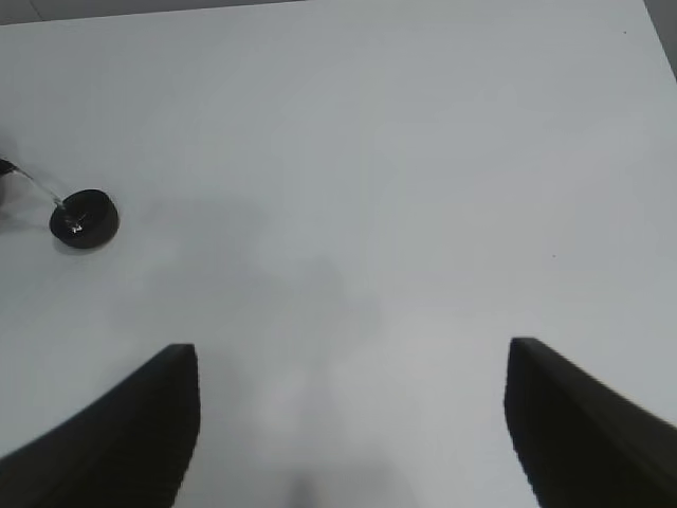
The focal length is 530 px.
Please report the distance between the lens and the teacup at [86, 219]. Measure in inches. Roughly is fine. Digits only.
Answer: 17
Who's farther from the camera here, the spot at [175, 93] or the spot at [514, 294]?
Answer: spot at [175, 93]
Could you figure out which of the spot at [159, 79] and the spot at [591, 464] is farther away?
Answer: spot at [159, 79]
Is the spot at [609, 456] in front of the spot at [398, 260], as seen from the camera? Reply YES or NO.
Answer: YES
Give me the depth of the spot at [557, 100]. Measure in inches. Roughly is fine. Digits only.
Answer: 19
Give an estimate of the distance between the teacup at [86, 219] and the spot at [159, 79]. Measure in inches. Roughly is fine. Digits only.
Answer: 7
